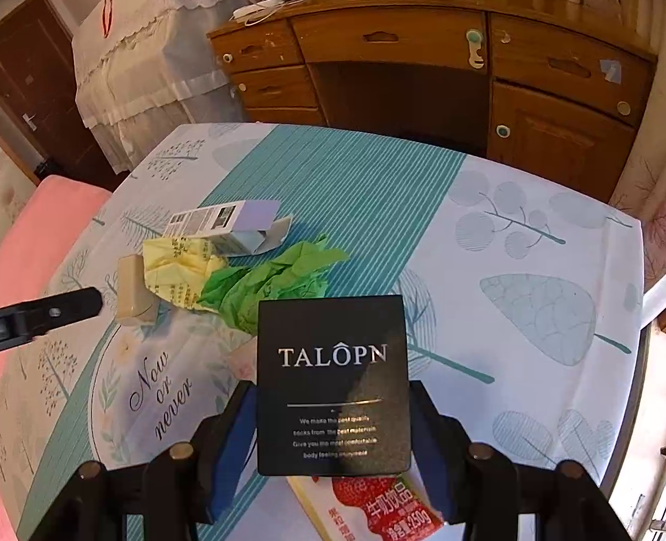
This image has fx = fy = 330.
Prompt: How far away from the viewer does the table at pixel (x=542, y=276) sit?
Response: 18.9 cm.

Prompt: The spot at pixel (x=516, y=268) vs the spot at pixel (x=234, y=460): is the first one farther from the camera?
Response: Yep.

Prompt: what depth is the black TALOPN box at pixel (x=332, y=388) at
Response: 11.0 cm.

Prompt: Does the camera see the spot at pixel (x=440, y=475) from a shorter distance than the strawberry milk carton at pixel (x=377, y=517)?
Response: Yep.

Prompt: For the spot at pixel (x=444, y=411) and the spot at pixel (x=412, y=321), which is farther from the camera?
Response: The spot at pixel (x=412, y=321).

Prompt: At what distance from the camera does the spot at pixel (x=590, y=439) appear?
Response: 12.6 cm.

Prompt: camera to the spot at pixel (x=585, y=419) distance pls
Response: 13.3 cm.

